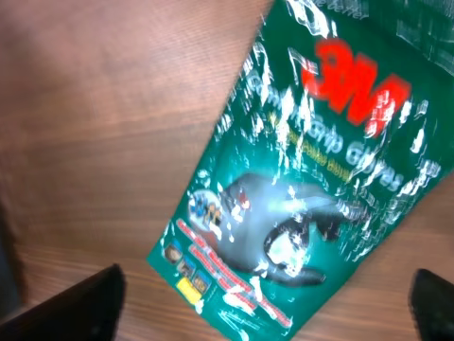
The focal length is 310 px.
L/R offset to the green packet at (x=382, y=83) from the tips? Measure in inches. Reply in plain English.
To line the gripper up with the green packet at (x=382, y=83), it needs to move 2.4 in right.

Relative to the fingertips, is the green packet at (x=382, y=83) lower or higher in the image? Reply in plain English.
The green packet at (x=382, y=83) is higher in the image.

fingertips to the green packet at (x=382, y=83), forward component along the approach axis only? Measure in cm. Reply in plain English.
The remaining forward travel before the fingers are even with the green packet at (x=382, y=83) is 9.7 cm.

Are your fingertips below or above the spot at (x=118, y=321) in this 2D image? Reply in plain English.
In the 2D image, the fingertips are above the spot at (x=118, y=321).

